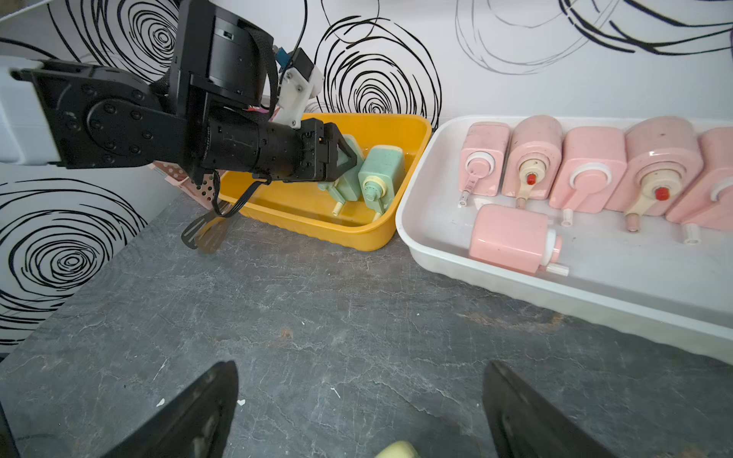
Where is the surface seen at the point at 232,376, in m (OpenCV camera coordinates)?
(-0.045, 0.050, 0.092)

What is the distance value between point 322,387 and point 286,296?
0.427 ft

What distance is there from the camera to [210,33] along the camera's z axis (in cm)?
20.3

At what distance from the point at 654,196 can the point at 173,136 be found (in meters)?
0.455

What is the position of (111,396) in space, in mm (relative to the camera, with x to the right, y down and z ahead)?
(-338, 215, 349)

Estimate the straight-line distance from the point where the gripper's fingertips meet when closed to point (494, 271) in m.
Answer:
0.195

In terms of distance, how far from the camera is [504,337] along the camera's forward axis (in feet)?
0.889

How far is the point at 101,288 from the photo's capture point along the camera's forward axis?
1.618ft

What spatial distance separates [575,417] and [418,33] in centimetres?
54.0

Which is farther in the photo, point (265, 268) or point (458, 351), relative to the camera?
point (265, 268)

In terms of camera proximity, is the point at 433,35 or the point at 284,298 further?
the point at 433,35

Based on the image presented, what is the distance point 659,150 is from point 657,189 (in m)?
0.036

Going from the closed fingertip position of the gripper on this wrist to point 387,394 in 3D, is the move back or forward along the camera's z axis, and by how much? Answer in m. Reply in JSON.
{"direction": "forward", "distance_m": 0.173}

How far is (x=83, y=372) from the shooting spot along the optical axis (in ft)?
1.266

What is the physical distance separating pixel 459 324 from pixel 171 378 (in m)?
0.377

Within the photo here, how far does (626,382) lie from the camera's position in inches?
8.92

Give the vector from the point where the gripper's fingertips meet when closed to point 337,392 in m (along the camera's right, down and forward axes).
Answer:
(-0.024, 0.118, 0.187)

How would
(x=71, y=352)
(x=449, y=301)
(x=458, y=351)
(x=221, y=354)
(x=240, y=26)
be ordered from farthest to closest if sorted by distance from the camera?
(x=71, y=352) → (x=221, y=354) → (x=449, y=301) → (x=458, y=351) → (x=240, y=26)

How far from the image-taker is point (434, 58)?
0.472m

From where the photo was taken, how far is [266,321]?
0.358 meters

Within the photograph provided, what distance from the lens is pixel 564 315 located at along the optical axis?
0.269 m

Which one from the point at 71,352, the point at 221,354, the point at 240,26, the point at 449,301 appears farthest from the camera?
the point at 71,352

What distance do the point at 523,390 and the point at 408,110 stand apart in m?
0.570

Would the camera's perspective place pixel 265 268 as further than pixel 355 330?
Yes

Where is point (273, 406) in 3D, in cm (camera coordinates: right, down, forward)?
(-9.7, 18.9, 29.0)

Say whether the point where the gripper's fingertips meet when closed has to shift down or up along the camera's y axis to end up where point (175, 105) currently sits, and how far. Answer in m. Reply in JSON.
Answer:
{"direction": "up", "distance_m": 0.144}

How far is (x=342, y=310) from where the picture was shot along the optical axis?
338 mm
